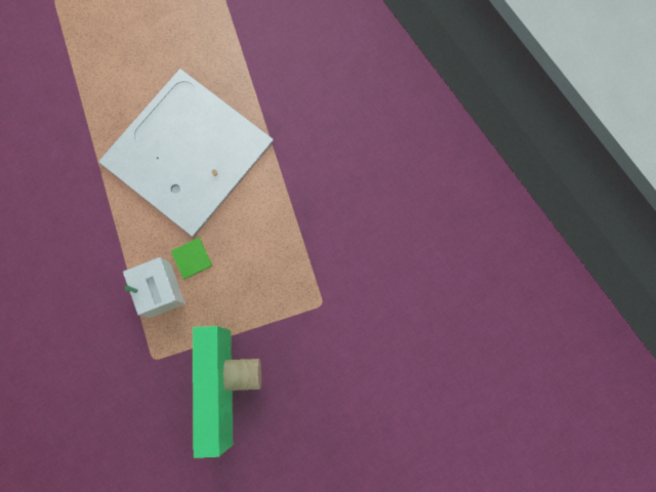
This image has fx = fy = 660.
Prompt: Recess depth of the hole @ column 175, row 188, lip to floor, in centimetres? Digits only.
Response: 1.0

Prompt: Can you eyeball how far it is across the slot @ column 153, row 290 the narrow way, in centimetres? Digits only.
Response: 1.2

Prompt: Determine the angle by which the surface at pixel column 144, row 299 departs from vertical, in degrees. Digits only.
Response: 90

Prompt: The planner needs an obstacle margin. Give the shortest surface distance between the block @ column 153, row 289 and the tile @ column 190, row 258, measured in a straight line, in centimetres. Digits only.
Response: 0.9

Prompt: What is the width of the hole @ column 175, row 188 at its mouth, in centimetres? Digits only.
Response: 1.7

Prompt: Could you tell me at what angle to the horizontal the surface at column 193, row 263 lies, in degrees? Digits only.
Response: 0

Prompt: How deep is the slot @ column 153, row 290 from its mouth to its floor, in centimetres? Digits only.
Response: 1.2

